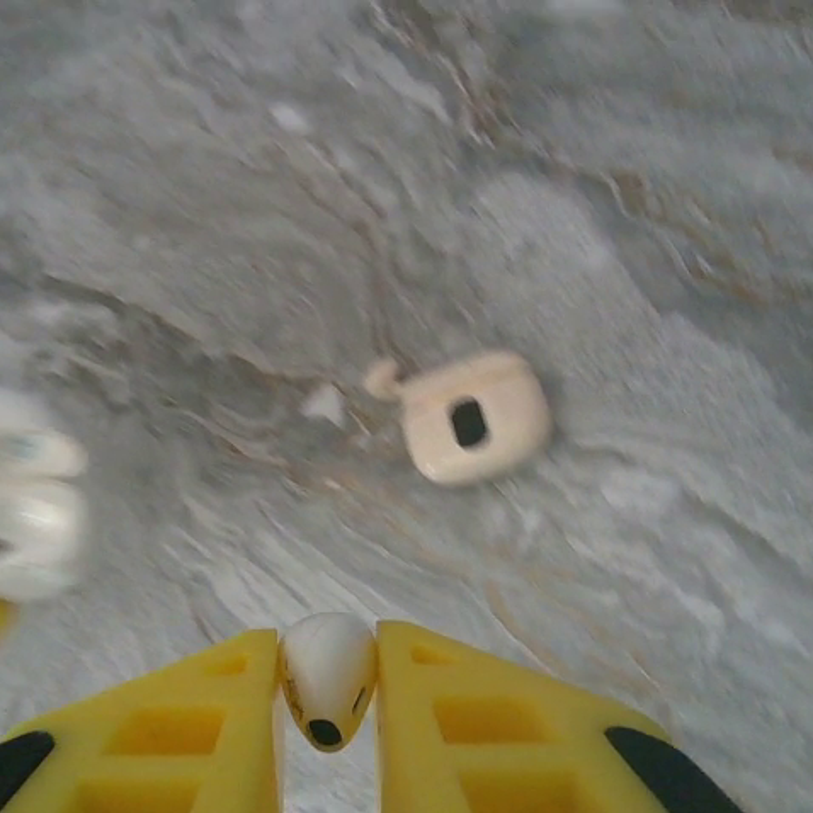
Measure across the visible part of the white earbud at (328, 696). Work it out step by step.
Actual span ≈ 1.7 cm
Edges: (328, 613), (328, 752)
Apparent span = 752 − 613 = 139 px
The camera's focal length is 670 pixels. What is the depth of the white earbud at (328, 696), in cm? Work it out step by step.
Depth = focal length × actual span / apparent span = 670 × 1.7 / 139 = 8.2 cm
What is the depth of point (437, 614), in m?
0.247
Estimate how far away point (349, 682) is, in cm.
8.1
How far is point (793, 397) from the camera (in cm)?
21.4
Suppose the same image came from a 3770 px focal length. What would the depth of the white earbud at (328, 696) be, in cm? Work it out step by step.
Depth = focal length × actual span / apparent span = 3770 × 1.7 / 139 = 46.1 cm
